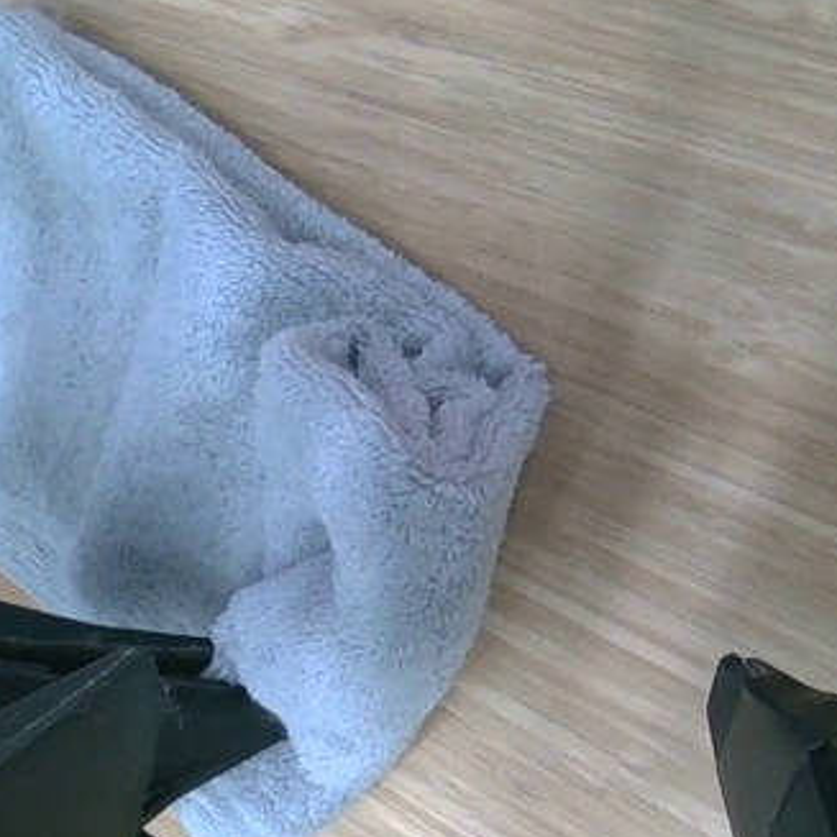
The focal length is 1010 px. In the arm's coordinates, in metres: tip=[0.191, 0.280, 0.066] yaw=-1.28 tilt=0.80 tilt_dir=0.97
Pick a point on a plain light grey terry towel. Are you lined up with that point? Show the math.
Plain light grey terry towel: pixel (193, 410)
Going straight down, the gripper lands at: (588, 593)
Offset right in the picture ≈ -0.081 m
Offset up in the picture ≈ 0.032 m
Picture right, in the arm's axes = (cos(yaw), sin(yaw)) = (cos(-1.28), sin(-1.28)) = (0.287, -0.958)
Picture up, in the arm's axes = (-sin(yaw), cos(yaw)) = (0.958, 0.287)
Move = offset right × picture right + offset up × picture up = -0.081 × (0.287, -0.958) + 0.032 × (0.958, 0.287) = (0.007, 0.087) m
New position = tip + move = (0.191, 0.280) + (0.007, 0.087) = (0.198, 0.367) m
Distance to move = √(0.007² + 0.087²) = 0.087 m
Lined up (within 0.02 m)? 0.087 ≥ 0.02, so no
